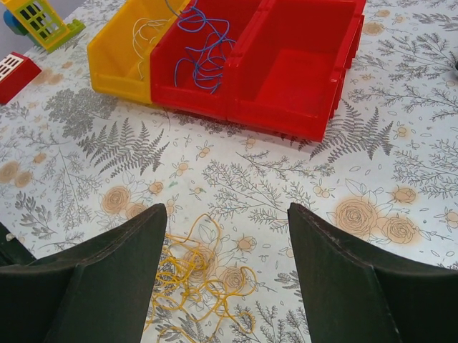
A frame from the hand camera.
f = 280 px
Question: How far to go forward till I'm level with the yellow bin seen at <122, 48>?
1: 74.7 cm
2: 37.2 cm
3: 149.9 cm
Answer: 2

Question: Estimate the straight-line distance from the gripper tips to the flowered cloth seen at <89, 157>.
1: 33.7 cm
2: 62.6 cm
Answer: 1

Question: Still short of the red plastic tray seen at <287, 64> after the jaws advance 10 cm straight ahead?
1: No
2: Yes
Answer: 2

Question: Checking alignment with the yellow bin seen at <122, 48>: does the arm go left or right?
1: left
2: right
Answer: 1

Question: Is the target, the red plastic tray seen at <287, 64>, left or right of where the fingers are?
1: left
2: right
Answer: 2

